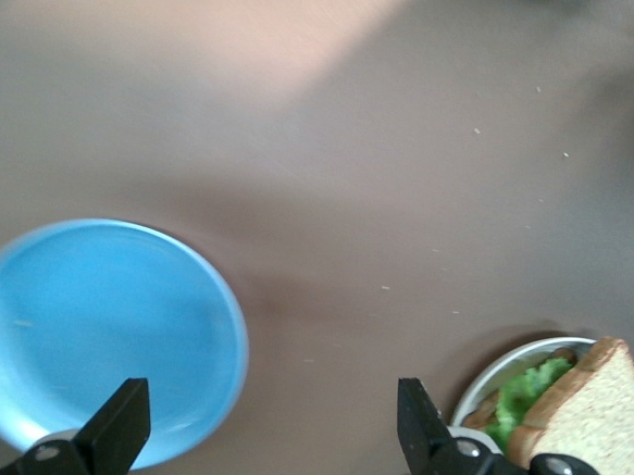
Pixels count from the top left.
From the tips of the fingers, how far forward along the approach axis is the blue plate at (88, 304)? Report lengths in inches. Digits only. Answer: 6.1
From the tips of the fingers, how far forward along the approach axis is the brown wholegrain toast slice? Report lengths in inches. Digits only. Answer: 6.9
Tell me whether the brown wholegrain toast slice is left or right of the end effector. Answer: right
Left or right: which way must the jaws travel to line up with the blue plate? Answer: left
